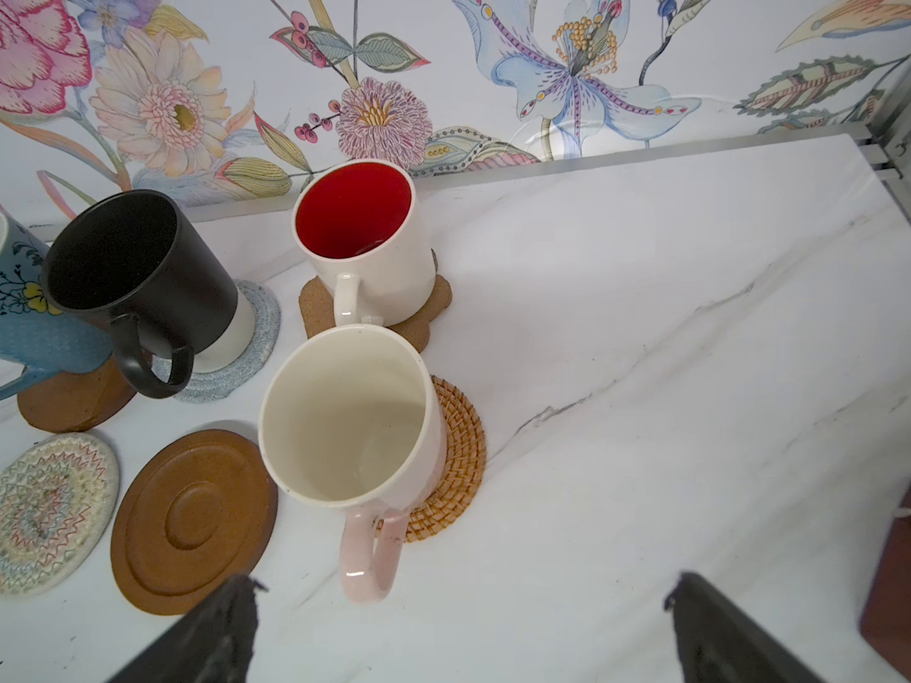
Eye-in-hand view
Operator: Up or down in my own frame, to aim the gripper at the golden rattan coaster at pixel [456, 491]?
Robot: down
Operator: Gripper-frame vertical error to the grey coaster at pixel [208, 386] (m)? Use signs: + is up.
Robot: -0.074
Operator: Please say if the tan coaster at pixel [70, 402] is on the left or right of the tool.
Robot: left
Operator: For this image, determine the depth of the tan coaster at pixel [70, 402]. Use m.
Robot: 0.330
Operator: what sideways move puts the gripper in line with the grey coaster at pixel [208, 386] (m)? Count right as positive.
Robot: -0.198
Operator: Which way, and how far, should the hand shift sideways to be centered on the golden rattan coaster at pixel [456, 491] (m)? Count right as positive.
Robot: -0.005
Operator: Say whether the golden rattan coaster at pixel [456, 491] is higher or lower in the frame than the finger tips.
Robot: higher
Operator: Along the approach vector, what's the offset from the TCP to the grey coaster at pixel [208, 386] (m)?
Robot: 0.220
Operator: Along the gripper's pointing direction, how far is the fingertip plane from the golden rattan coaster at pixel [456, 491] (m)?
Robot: 0.145
